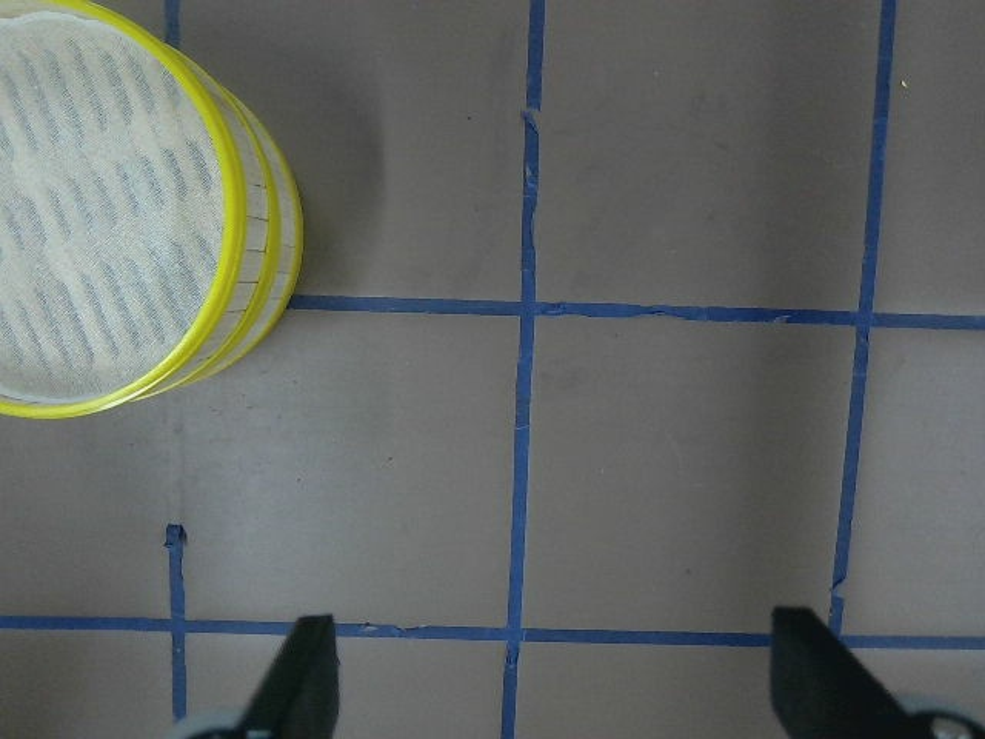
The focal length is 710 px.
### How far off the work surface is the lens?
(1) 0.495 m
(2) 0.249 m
(1)

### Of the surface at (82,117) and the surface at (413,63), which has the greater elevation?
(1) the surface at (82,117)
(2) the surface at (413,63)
(1)

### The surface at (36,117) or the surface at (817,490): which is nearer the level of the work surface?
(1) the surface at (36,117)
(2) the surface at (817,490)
(2)

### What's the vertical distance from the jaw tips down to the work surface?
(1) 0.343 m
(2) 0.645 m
(1)

